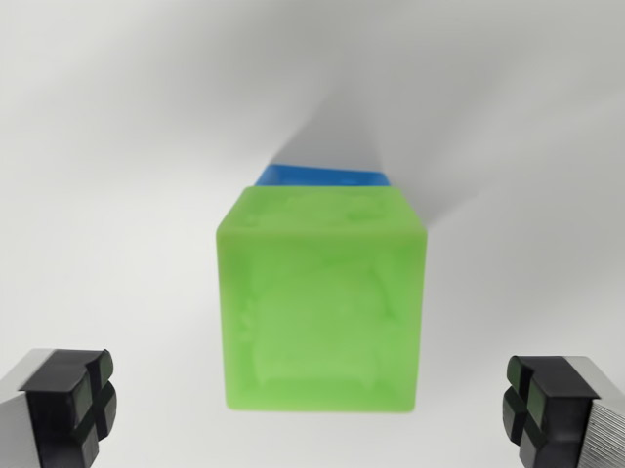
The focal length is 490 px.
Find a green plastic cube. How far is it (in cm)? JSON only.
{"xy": [322, 263], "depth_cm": 12.8}
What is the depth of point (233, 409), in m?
0.142
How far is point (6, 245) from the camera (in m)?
0.237
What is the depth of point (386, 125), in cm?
21.8
